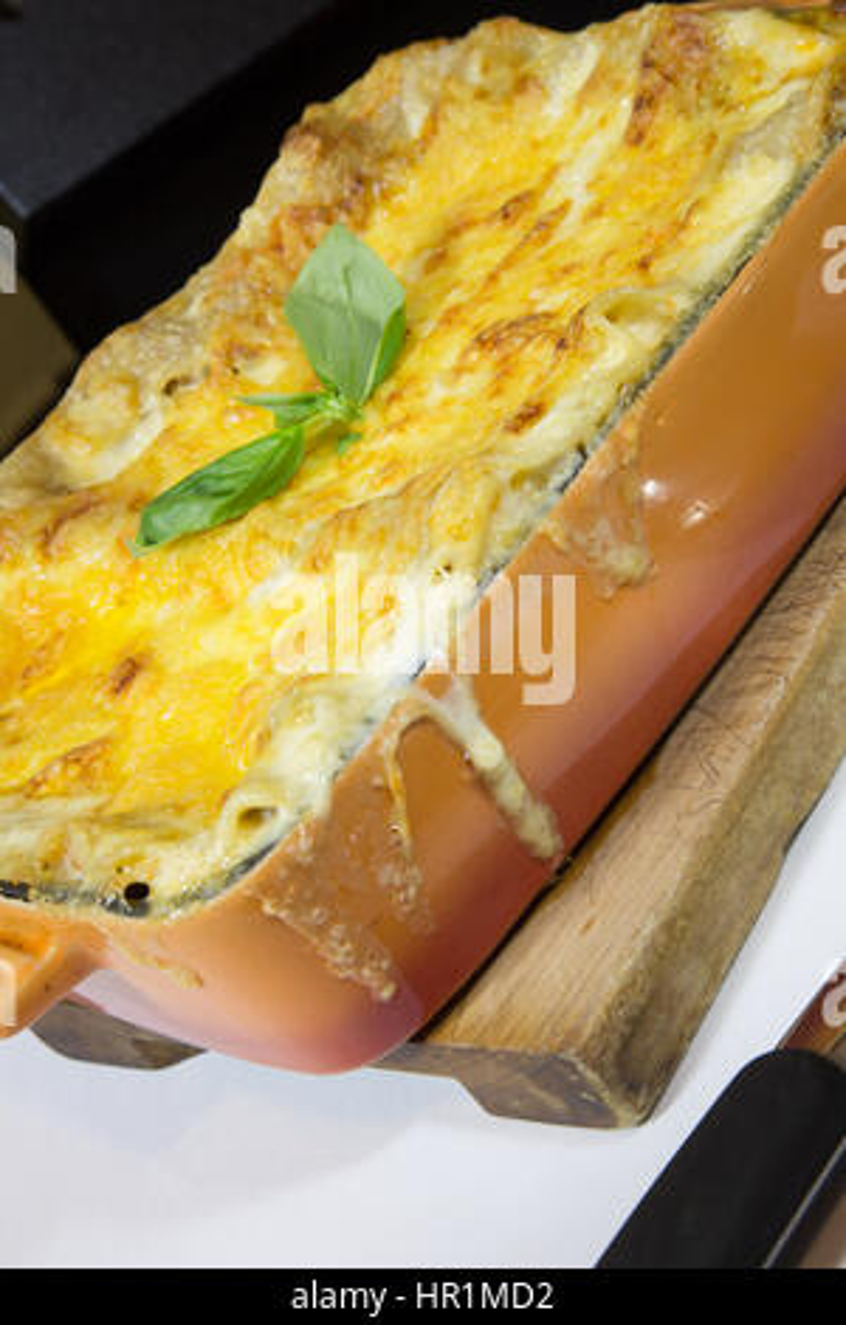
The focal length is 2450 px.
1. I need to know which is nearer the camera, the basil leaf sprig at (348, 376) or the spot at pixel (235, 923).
the spot at pixel (235, 923)
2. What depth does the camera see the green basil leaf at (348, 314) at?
62.6cm
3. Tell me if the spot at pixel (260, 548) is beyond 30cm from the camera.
yes
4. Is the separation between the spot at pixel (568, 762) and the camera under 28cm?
no
